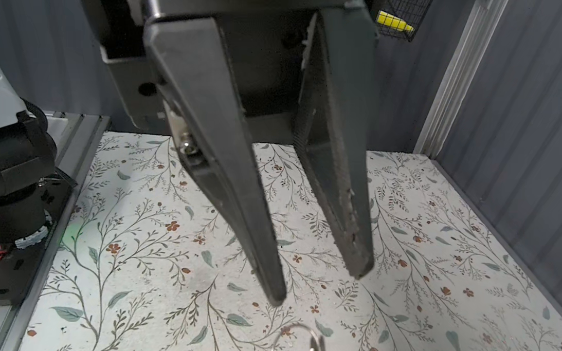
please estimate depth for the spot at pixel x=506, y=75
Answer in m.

approximately 0.670 meters

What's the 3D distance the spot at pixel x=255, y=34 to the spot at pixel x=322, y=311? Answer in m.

approximately 0.381 meters

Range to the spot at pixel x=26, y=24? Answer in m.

approximately 0.651 meters

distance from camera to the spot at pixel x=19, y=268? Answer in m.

approximately 0.432 meters

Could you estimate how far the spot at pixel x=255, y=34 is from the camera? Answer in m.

approximately 0.122 meters

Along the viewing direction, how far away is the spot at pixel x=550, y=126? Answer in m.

approximately 0.564 meters

